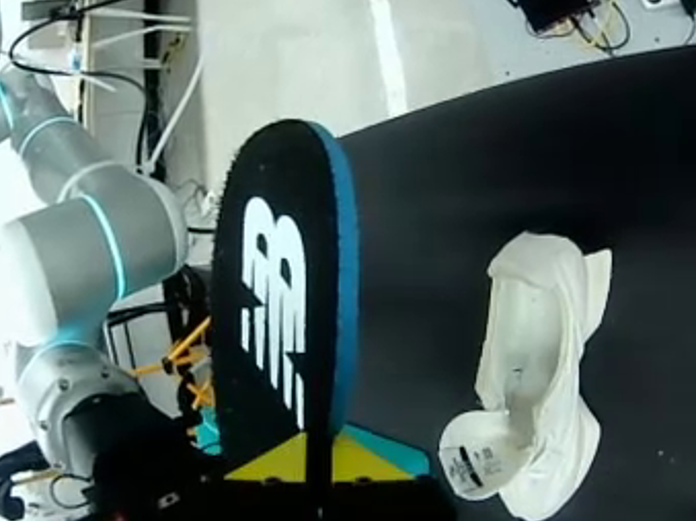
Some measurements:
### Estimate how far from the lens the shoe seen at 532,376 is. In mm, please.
306 millimetres.

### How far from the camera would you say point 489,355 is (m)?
0.331 metres.

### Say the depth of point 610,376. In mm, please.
332 millimetres.

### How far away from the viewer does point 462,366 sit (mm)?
457 millimetres.

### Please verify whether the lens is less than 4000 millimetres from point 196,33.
Yes.

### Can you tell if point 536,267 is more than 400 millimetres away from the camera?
No.

